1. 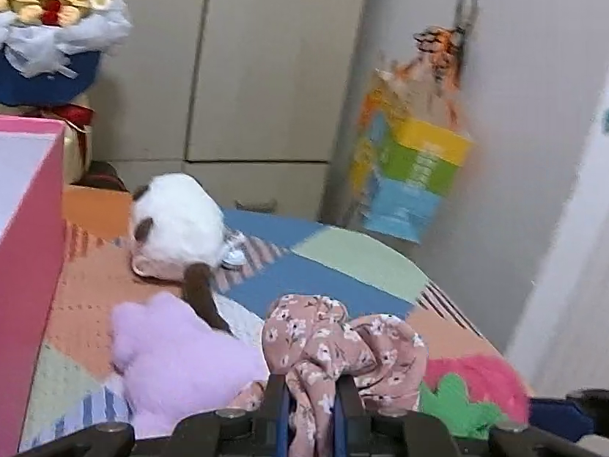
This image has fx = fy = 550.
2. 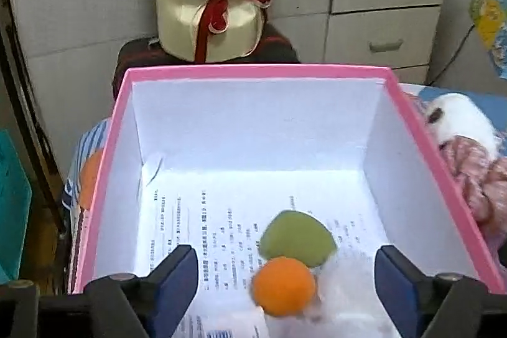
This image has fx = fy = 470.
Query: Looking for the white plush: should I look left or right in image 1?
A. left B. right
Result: A
